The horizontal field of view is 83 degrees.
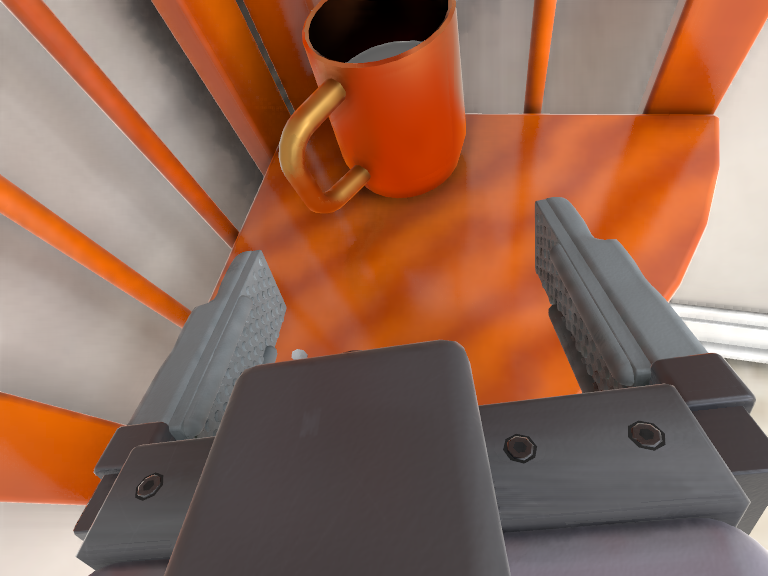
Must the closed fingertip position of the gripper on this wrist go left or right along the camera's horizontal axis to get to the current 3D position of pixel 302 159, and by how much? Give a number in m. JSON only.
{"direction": "left", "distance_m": 0.041}

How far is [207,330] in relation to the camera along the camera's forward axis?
0.12m

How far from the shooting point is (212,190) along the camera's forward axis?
31.4cm

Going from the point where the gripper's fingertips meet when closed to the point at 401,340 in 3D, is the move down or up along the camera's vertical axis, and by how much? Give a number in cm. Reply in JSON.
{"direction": "down", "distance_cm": 3.6}

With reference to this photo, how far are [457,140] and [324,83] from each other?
0.08 metres

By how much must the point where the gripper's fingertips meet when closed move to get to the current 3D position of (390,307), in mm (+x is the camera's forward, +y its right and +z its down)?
(61, -2, 20)

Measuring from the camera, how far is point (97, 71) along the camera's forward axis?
0.17 meters

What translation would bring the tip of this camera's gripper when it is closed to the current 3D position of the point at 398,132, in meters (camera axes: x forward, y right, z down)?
(0.045, 0.001, -0.062)

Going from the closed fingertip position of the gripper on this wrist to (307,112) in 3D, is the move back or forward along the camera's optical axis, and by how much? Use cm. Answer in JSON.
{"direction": "forward", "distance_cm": 2.3}

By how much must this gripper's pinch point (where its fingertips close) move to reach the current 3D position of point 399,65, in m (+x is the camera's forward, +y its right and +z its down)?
(0.017, 0.001, -0.079)

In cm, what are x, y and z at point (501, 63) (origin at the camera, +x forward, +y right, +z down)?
(29.3, 7.9, -15.1)

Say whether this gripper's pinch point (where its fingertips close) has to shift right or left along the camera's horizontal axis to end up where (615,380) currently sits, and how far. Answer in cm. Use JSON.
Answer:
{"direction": "right", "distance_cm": 4.4}

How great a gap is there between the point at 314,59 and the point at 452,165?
0.09m

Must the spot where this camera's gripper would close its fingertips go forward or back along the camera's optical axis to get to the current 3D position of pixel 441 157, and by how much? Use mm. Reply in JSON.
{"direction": "forward", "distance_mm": 68}

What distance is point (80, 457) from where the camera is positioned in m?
0.18

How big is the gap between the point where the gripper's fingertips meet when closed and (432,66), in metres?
0.09

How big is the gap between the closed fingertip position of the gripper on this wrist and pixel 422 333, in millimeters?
62

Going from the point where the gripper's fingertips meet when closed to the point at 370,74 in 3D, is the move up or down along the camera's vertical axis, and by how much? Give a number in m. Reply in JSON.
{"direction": "up", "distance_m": 0.076}

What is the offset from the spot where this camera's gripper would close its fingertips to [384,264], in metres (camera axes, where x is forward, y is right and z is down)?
(0.073, -0.005, -0.002)

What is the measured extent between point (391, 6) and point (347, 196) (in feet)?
0.31
